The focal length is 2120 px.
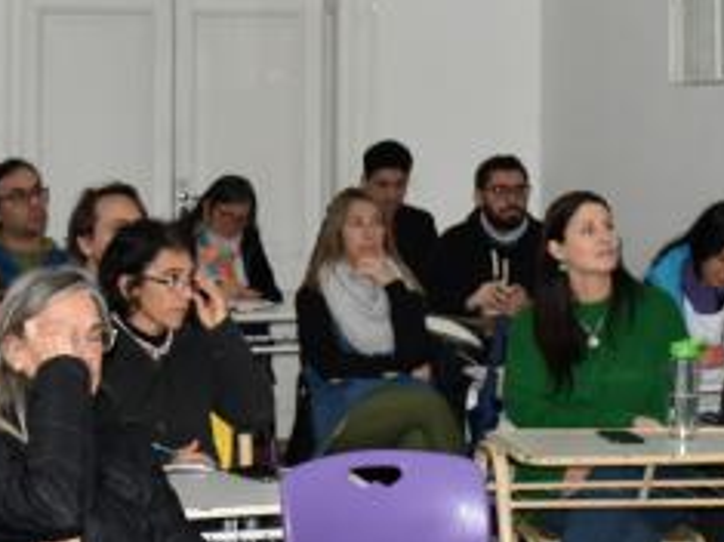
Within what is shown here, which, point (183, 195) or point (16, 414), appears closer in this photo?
point (16, 414)

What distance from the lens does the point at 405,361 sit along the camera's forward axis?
255 inches

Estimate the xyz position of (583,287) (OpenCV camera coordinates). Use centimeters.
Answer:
(55, 4, 526)

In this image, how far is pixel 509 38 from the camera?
9498 millimetres

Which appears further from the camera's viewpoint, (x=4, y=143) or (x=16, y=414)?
(x=4, y=143)

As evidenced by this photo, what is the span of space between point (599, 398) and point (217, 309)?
97 centimetres

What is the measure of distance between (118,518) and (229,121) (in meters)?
6.13

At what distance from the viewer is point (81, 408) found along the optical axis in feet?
11.0

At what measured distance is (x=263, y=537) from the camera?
4.14 m

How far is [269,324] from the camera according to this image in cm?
770

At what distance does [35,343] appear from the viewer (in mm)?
3441

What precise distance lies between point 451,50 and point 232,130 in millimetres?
1041

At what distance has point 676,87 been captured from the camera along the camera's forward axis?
25.9ft

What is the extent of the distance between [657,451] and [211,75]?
525cm

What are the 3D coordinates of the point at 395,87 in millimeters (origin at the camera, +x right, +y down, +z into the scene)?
(151, -816, 9406)

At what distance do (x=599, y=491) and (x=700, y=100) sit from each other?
10.1 ft

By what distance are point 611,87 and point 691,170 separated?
956 millimetres

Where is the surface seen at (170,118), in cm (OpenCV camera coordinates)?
(-85, -68, 941)

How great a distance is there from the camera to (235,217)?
26.2 ft

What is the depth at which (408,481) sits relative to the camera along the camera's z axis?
3706 millimetres

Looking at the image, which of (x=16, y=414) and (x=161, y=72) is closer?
(x=16, y=414)
